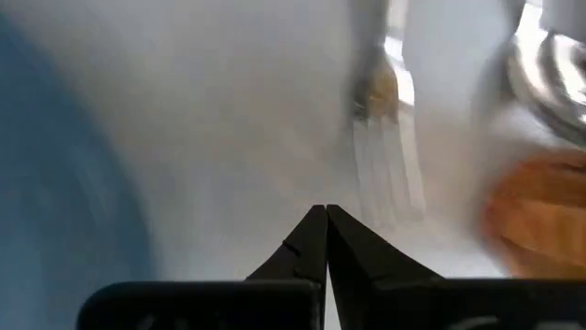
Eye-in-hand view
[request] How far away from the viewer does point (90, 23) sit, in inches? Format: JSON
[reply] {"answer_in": 3.8}
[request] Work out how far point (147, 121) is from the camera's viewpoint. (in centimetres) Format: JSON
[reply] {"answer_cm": 10.9}
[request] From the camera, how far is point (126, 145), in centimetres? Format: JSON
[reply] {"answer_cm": 11.0}
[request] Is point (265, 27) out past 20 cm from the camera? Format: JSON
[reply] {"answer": false}
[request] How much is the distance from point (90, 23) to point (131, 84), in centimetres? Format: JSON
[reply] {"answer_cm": 2.1}
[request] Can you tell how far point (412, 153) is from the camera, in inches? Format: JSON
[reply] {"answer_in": 5.2}
